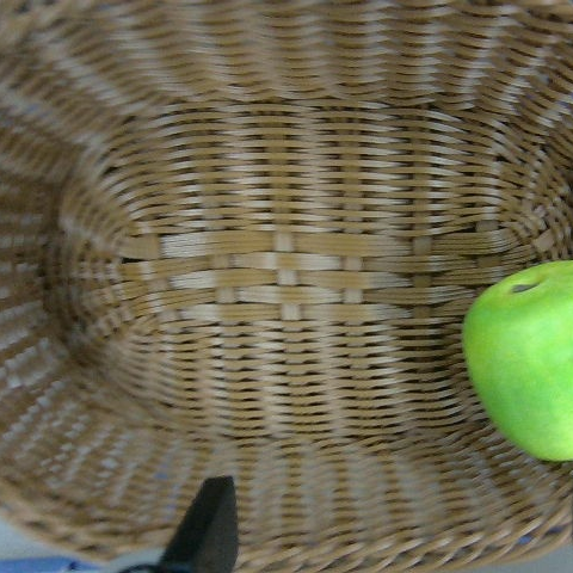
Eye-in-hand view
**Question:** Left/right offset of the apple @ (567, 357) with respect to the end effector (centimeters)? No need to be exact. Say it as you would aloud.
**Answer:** Right by seven centimetres

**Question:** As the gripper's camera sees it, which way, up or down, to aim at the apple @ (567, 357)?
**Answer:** Up

